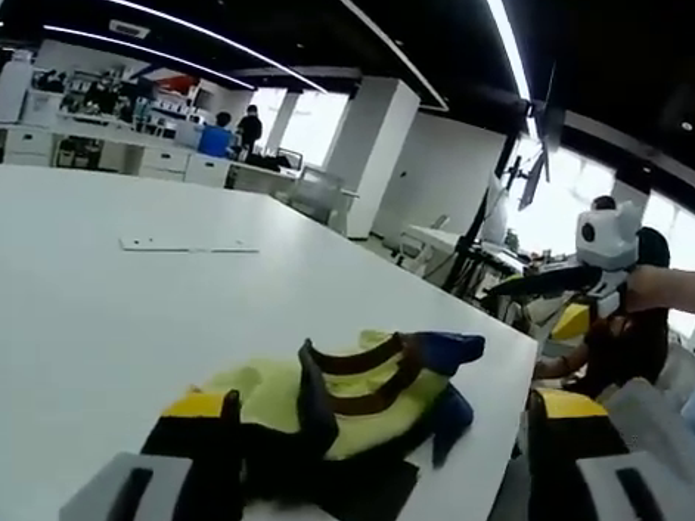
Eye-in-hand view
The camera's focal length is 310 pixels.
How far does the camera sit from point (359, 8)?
2.42 m
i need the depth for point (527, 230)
3.95 m
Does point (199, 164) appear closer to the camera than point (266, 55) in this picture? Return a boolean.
true
